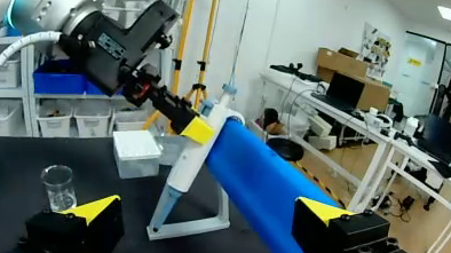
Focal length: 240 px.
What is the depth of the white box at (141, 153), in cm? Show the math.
Physical size ≈ 11.0 cm
Edge pixels: (115, 155), (161, 152)
Apparent size = √((161 − 115)² + (155 − 152)²) = 46 px
Depth = focal length × physical size / apparent size = 240 × 11.0 / 46 = 57.4 cm
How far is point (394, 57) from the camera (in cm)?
404.7
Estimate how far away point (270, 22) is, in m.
2.639
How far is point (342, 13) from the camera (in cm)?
301.9
